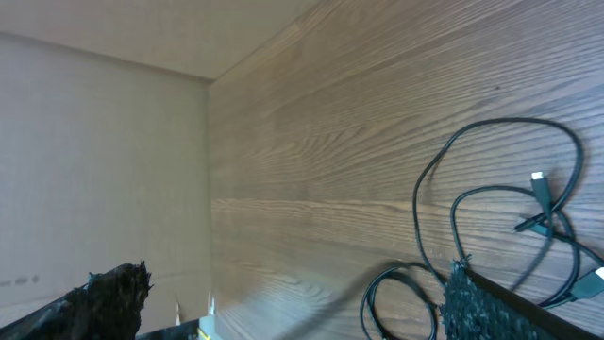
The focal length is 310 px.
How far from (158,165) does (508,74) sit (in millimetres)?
877

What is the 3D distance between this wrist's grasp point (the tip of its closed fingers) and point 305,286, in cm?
55.4

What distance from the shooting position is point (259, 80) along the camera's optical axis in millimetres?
756

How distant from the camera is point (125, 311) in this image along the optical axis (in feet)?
0.272

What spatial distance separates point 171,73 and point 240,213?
47.9 cm

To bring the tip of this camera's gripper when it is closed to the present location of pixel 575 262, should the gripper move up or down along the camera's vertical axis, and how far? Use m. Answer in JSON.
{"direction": "down", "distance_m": 0.054}

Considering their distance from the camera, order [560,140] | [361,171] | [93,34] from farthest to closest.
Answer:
1. [93,34]
2. [361,171]
3. [560,140]

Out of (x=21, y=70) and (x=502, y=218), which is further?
(x=21, y=70)

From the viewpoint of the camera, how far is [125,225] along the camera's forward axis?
0.846 meters

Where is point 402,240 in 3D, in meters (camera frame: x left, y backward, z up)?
(-0.147, -0.436, -0.103)

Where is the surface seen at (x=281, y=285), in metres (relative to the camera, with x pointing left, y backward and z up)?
(0.039, -0.678, -0.260)

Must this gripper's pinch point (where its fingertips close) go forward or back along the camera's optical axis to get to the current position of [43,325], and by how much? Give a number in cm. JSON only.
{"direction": "back", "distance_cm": 3.7}

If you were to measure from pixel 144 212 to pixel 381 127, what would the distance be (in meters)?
0.732

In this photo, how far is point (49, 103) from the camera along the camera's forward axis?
0.756 meters

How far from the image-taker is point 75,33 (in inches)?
26.95

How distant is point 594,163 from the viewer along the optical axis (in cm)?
27.8

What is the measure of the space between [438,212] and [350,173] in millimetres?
161

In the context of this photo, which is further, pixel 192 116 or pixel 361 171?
pixel 192 116

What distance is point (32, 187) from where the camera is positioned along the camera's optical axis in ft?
2.394

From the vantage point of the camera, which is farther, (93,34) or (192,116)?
(192,116)

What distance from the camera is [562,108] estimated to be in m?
0.296

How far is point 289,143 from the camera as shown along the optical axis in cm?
65.7

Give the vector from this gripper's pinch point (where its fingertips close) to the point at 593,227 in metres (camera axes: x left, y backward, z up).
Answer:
(-0.270, -0.184, -0.019)

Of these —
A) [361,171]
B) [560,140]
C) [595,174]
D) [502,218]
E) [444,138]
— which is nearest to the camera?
[595,174]

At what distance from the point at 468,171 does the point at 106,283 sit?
15.13 inches

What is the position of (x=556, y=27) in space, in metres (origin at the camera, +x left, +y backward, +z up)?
(-0.254, -0.300, 0.139)

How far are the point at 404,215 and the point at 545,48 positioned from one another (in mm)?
248
